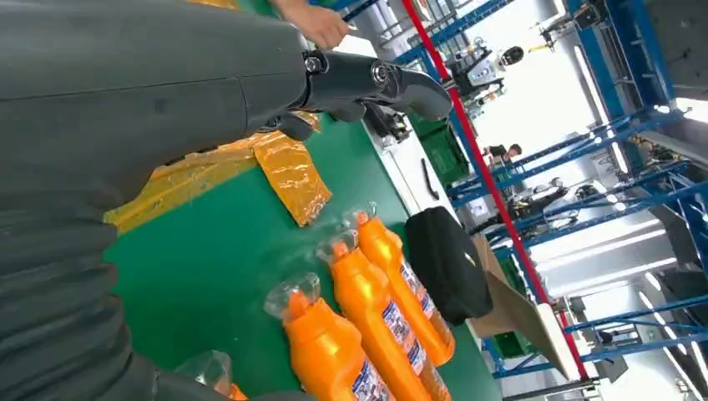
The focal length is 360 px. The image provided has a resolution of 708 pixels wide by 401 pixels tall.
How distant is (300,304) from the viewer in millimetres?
351

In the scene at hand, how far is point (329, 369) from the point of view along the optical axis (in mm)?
332

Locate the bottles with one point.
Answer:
(376, 326)

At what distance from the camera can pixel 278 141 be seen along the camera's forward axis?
49.0cm

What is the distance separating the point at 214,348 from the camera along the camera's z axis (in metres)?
0.294

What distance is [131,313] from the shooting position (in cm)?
25.0

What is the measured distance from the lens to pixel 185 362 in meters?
0.266

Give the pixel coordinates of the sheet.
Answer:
[283,168]
